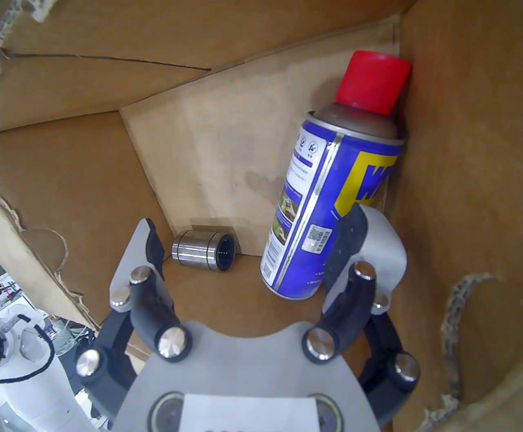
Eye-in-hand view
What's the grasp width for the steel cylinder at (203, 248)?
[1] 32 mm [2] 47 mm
[2] 47 mm

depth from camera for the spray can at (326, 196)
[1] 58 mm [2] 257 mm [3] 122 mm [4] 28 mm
[3] 122 mm

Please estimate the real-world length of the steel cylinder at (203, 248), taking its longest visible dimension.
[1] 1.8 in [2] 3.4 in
[2] 3.4 in

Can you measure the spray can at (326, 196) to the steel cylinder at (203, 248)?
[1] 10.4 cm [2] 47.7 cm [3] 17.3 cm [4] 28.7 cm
[3] 17.3 cm

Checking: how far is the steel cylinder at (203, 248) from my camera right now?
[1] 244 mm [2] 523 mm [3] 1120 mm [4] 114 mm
[1] 244 mm

